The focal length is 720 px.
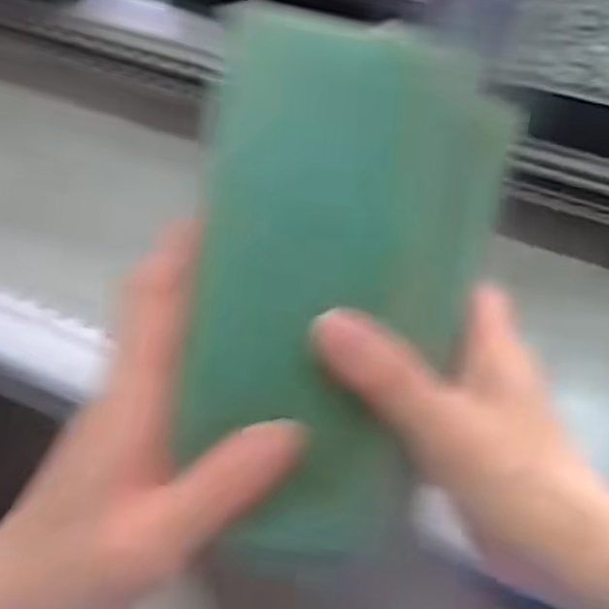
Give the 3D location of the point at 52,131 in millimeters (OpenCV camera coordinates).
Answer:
(-267, -185, 805)

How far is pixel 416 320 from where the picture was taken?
0.27 m

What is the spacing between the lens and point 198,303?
0.817 ft

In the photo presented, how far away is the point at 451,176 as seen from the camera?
11.08 inches

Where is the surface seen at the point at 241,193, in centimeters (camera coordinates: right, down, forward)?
(-2.0, -3.7, 24.9)

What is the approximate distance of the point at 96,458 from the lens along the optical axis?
0.23 m

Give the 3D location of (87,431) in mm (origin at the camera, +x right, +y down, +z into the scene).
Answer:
(-69, 42, 239)

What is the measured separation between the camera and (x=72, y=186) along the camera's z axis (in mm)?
837

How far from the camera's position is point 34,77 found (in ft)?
2.55

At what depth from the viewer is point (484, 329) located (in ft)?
0.92

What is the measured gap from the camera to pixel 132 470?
0.23 m

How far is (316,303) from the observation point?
258mm
